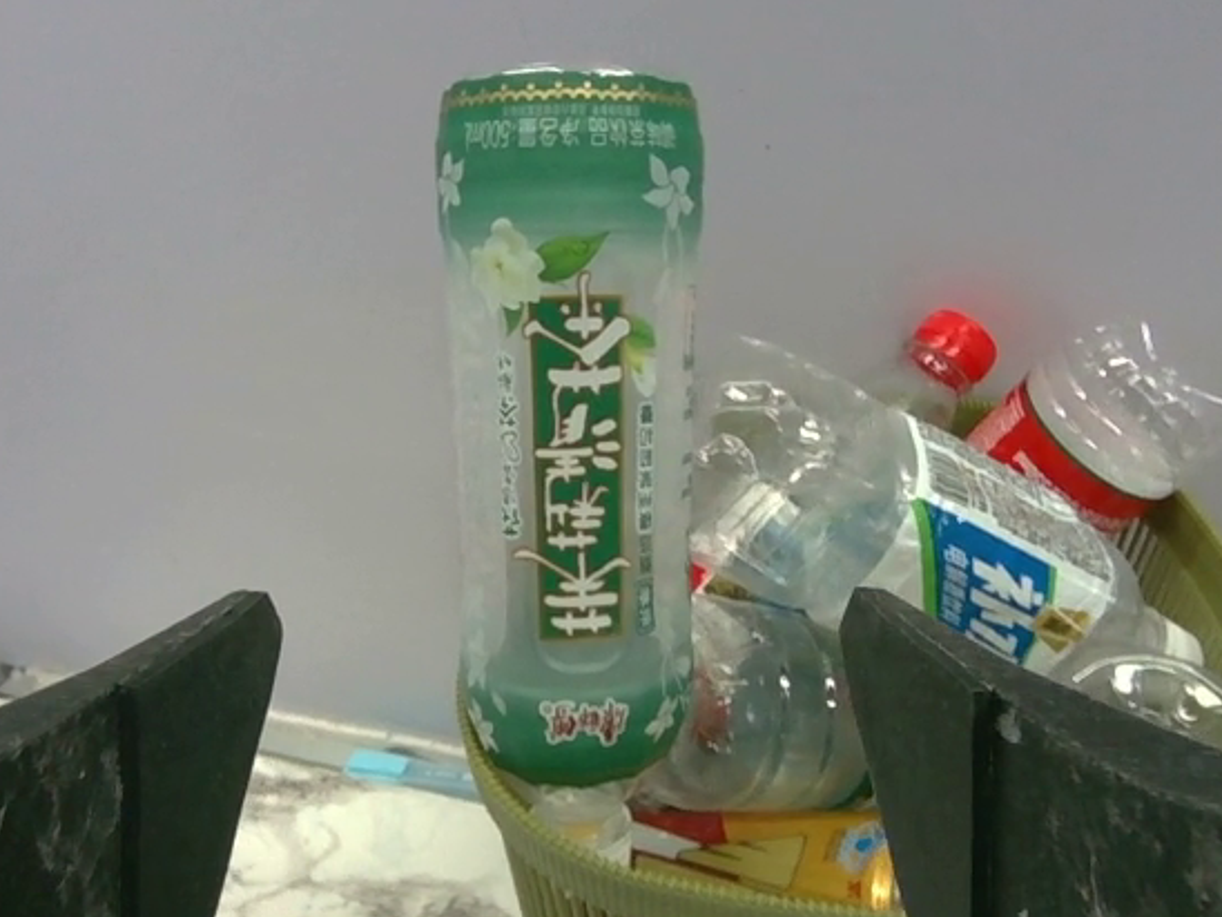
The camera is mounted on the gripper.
If the bottle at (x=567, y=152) were picked up and set down at the blue label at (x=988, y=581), it would have traveled across the image to the right.
Which way the red cap at (x=948, y=331) moves to reach the bottle, left or right in the image: left.
Pushing the bottle to the red cap at (x=948, y=331) moves it, in depth from the camera, farther
the on-screen vertical direction for getting the bottle to the blue label is down
Toward the red cap at (x=948, y=331), the blue label must move in the image in this vertical direction: up.
